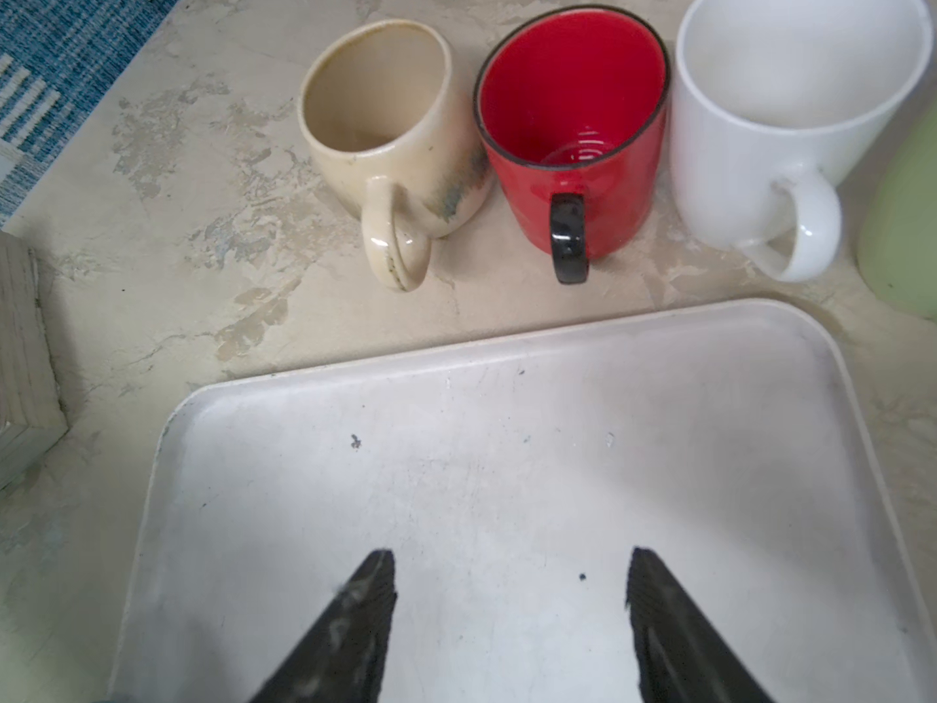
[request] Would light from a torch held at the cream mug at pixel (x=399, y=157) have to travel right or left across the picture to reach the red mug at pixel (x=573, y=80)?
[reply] right
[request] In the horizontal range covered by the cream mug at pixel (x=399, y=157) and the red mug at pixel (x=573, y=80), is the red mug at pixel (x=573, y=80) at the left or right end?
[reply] right
